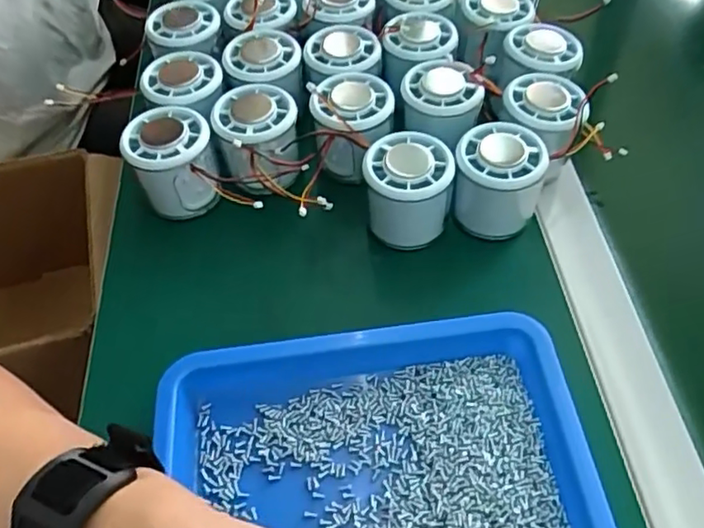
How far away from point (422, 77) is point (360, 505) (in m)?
0.283

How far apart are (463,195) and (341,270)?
10.4 cm

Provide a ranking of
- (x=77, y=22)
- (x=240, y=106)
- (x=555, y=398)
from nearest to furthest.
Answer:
(x=555, y=398)
(x=240, y=106)
(x=77, y=22)

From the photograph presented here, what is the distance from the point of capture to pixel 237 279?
0.470m

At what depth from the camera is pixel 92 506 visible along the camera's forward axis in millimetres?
233

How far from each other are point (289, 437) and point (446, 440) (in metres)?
0.086

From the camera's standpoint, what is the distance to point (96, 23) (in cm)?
83.2

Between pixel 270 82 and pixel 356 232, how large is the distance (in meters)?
0.123

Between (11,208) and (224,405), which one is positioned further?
(11,208)

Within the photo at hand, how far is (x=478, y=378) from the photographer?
35.1 cm

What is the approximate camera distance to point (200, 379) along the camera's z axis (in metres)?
0.348

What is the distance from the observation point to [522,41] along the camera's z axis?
0.439 meters

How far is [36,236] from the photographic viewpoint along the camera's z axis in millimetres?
662

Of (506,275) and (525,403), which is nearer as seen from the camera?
(525,403)

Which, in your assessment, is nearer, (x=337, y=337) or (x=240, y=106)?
(x=337, y=337)

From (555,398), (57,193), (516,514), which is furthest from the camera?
(57,193)

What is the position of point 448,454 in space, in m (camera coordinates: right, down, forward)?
(0.051, 0.101, 0.327)

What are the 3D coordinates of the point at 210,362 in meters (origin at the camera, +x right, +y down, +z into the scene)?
(-0.079, 0.055, 0.348)

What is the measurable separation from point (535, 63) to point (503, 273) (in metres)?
0.153

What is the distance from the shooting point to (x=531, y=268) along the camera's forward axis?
440 millimetres

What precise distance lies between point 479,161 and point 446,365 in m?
0.127

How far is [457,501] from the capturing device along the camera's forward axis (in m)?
0.313

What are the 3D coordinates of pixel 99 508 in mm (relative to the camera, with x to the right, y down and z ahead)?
(-93, 90, 232)
